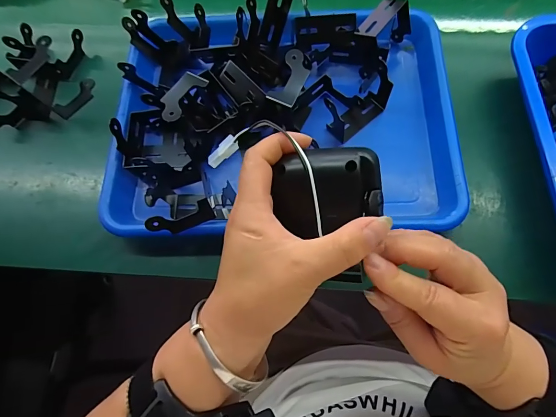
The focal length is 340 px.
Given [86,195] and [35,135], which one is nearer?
[86,195]

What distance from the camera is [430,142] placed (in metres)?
0.332

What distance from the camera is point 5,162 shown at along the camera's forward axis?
0.391 meters

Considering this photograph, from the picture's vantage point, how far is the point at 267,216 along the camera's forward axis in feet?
0.663

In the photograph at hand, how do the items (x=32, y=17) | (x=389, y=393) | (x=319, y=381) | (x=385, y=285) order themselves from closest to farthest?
(x=385, y=285), (x=389, y=393), (x=319, y=381), (x=32, y=17)

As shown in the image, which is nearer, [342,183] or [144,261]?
[342,183]

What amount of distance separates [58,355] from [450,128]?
67.3cm

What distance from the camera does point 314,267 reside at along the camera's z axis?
0.606ft

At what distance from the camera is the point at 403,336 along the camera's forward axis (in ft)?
0.695

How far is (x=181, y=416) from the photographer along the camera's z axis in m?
0.199

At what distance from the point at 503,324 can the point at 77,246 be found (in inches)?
13.94

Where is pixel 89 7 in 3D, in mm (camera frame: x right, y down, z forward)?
(-271, -292, 518)

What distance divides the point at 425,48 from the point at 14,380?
0.689 metres

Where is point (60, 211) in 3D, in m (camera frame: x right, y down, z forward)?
(-0.212, 0.002, 0.359)

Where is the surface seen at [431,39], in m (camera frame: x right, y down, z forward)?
(0.163, -0.179, 0.347)

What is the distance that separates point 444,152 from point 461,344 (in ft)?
0.609

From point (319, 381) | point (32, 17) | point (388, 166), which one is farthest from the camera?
point (32, 17)

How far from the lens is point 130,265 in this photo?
0.339 meters

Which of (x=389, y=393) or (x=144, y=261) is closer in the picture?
(x=389, y=393)

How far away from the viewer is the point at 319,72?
384 mm

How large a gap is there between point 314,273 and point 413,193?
180mm

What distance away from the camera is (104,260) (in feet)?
1.112

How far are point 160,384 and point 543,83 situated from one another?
1.400ft
